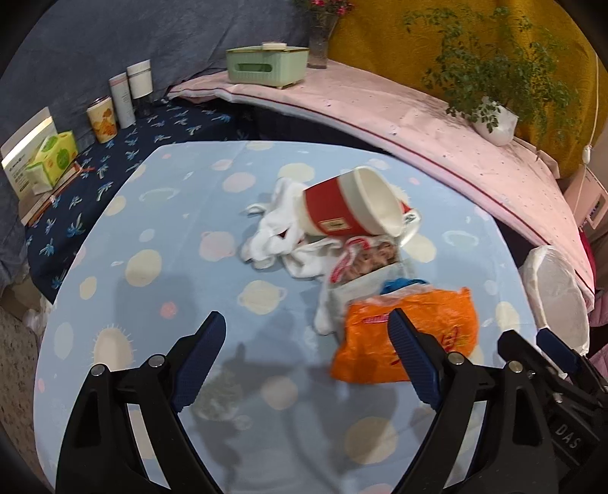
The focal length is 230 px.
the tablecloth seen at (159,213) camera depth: 10.7in
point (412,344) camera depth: 3.2in
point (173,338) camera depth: 7.0in
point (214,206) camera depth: 11.0in
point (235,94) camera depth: 19.0in
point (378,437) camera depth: 5.4in
